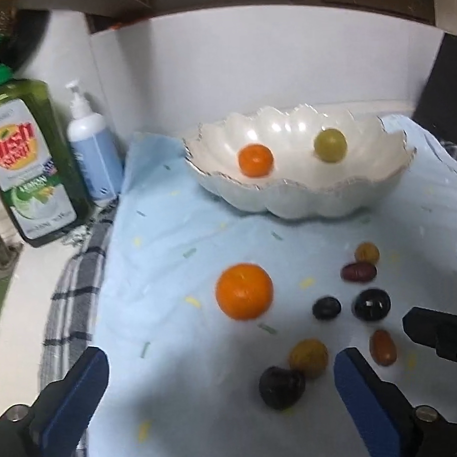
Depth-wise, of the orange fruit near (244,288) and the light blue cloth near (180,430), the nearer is the light blue cloth.
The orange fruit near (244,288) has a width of 1.7 inches.
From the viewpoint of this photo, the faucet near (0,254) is 14.7 inches away.
